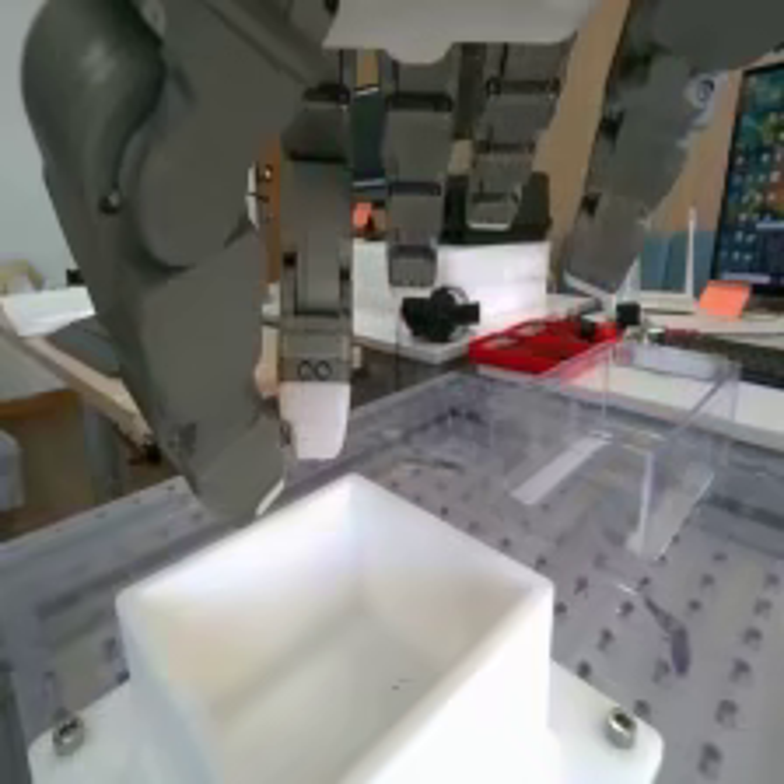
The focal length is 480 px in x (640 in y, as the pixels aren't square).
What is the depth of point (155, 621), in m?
0.168
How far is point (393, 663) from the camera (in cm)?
19.9
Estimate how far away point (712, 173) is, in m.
2.374
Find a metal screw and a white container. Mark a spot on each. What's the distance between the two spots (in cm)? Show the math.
Metal screw: pixel (617, 729), depth ≈ 17.6 cm
White container: pixel (348, 631), depth ≈ 21.2 cm
Difference in the image plane ≈ 10.4 cm
Depth difference = 21.2 - 17.6 = 3.6 cm
Straight-line distance = √(difference in the image plane² + depth difference²) = √(10.4² + 3.6²) = 11.0 cm
